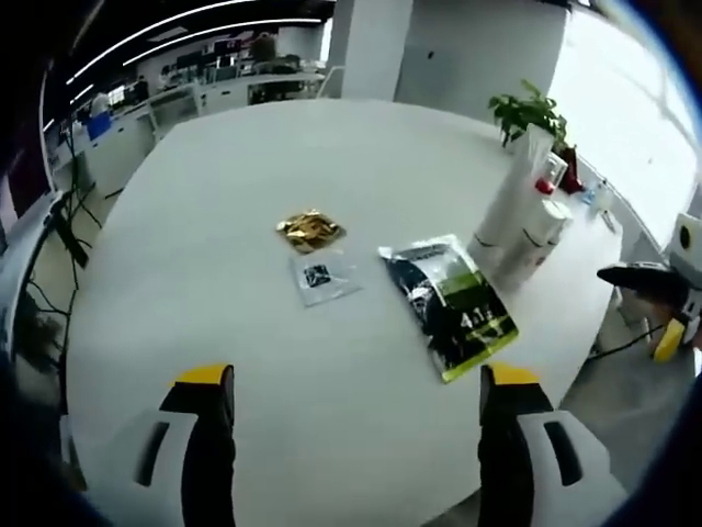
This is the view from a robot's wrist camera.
(1) is the surface at (408, 98) more distant from the lens than the surface at (340, 152)
[a] Yes [b] No
Solution: a
(2) how far away is the surface at (513, 363) from the camera in this shot
[a] 8 in [b] 14 in
Solution: a
(3) The surface at (494, 337) is how far from the camera?
[a] 6 in [b] 8 in [c] 4 in [d] 12 in
Solution: b
(4) Give me the depth of the surface at (509, 270).
[a] 4 in [b] 9 in [c] 20 in [d] 44 in
Solution: b
(5) Where along the depth axis is the surface at (178, 361), counting from the camera?
[a] 6 in [b] 9 in
Solution: a
(6) Tell me the distance between the camera and the surface at (496, 152).
[a] 13 in [b] 27 in
Solution: b
